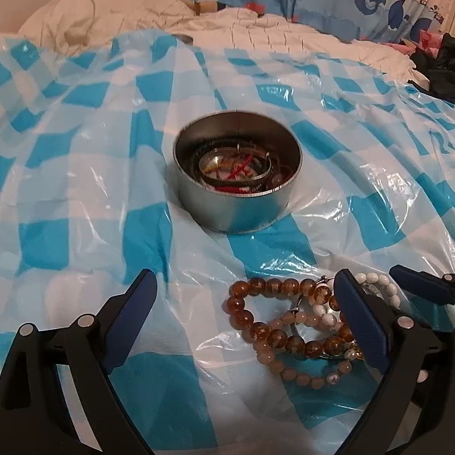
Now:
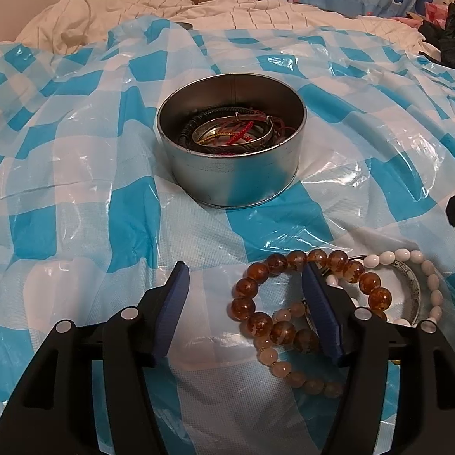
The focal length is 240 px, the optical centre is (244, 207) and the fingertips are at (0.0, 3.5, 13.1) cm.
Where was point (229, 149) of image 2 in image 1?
[233, 183]
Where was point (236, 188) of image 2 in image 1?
[237, 218]
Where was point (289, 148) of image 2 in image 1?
[285, 189]
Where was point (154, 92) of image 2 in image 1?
[161, 115]
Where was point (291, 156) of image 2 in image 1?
[286, 194]
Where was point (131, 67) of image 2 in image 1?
[138, 85]
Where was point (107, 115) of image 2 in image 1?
[119, 135]
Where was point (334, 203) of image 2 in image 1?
[319, 234]
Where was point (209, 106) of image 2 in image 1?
[213, 137]
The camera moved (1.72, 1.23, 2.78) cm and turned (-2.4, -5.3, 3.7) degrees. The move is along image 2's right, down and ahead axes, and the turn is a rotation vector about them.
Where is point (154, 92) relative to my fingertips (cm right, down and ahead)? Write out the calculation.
In image 1: (161, 115)
Lens distortion: too large to triangulate
Depth ≈ 21.6 cm
Right of the camera ≈ -9.3 cm
Down from the camera ≈ -11.9 cm
From the fingertips = (right, down, depth) − fingertips = (-9.3, -11.9, 21.6) − (0.0, 3.5, 13.1) = (-9.3, -15.4, 8.5) cm
Between the fingers? no
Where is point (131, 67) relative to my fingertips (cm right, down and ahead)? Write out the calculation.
In image 1: (138, 85)
Lens distortion: too large to triangulate
Depth ≈ 23.4 cm
Right of the camera ≈ -13.9 cm
Down from the camera ≈ -17.2 cm
From the fingertips = (right, down, depth) − fingertips = (-13.9, -17.2, 23.4) − (0.0, 3.5, 13.1) = (-13.9, -20.7, 10.3) cm
Between the fingers? no
